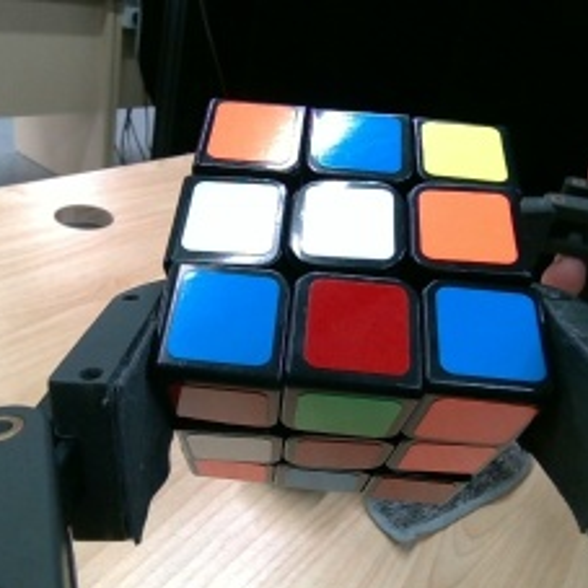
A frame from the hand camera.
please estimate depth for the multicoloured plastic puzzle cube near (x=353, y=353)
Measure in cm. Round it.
8 cm.
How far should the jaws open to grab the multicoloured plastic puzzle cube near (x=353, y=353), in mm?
58 mm.
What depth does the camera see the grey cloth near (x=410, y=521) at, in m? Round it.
0.27 m.
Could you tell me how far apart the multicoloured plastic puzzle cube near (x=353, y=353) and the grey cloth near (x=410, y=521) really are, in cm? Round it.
22 cm.
